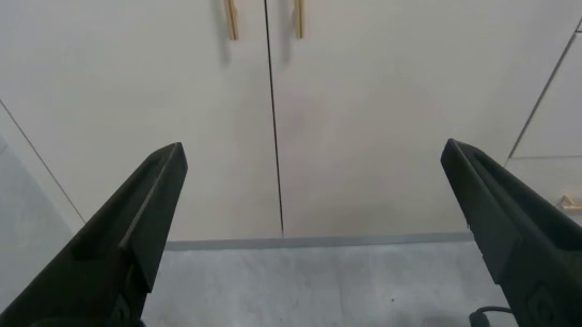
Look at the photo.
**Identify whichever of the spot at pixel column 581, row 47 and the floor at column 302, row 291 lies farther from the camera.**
the floor at column 302, row 291

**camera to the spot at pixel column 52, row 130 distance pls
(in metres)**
about 0.503 metres

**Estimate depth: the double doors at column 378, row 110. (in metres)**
about 0.507 metres

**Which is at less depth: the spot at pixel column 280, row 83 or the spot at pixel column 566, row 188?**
the spot at pixel column 280, row 83

